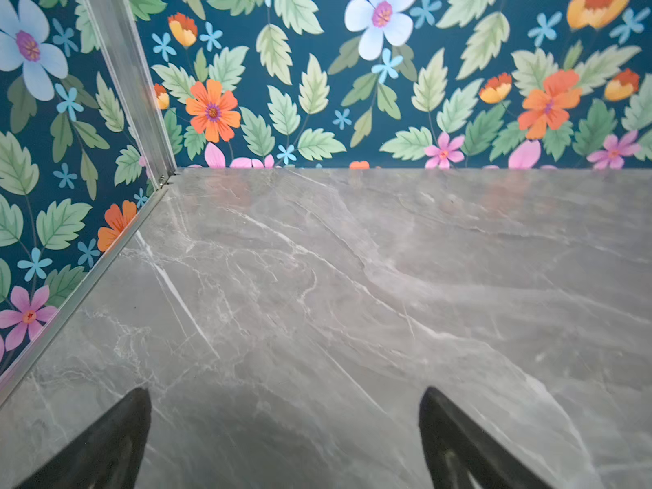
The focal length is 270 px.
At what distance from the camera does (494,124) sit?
45.2cm

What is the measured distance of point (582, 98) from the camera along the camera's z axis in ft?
1.411

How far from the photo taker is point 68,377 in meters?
0.181

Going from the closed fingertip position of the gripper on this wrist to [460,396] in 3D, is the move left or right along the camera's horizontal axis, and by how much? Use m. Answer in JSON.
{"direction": "right", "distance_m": 0.104}

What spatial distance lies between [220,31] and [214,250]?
30.5cm

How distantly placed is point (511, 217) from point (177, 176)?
465 mm

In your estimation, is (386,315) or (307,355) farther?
(386,315)

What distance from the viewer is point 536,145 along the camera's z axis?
0.469m

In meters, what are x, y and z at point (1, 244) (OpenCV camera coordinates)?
(-0.311, 0.000, 0.218)

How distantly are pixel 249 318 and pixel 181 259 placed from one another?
0.111 metres

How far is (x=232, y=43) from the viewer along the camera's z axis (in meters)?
0.384

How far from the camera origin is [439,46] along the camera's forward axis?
39.4cm

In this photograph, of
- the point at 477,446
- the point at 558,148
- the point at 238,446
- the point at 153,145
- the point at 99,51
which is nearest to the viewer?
the point at 477,446

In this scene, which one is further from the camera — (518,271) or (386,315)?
(518,271)

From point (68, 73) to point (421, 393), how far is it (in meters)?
0.483

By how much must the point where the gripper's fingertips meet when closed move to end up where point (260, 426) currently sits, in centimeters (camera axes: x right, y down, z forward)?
(-2.9, 5.9, 8.0)

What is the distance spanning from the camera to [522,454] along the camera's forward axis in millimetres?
178

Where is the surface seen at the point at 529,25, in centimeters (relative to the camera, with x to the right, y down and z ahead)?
(24.8, -25.4, 38.4)

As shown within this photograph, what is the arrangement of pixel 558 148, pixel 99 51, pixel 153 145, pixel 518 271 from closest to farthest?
pixel 518 271, pixel 99 51, pixel 153 145, pixel 558 148

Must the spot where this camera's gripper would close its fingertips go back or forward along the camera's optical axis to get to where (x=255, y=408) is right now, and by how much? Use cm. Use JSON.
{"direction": "forward", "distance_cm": 8.7}

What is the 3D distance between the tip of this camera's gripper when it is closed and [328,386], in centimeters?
11.3

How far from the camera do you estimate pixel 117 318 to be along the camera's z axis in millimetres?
222

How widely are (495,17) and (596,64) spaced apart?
146mm

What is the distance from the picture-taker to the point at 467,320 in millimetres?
246

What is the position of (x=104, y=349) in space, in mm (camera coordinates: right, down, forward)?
(-184, 81, 200)

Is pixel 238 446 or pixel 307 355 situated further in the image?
pixel 307 355

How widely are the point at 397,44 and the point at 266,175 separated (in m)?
0.247
